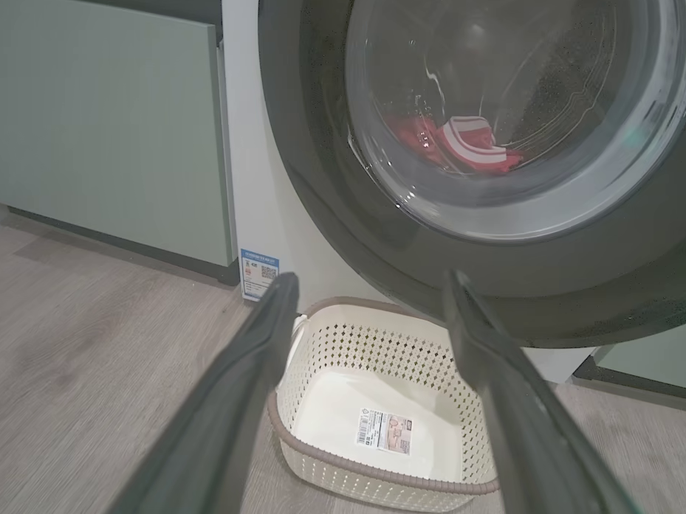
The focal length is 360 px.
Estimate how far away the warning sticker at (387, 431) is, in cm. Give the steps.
Physical size ≈ 8.5 cm
Edges: (359, 425), (411, 436)
Size in the image = sqrt((411 - 359)^2 + (436 - 425)^2) = 53 px
Depth = focal length * physical size / size in the image = 360 * 8.5 / 53 = 57.7 cm
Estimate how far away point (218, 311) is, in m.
0.713
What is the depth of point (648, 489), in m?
0.577
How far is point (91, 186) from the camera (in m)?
0.622
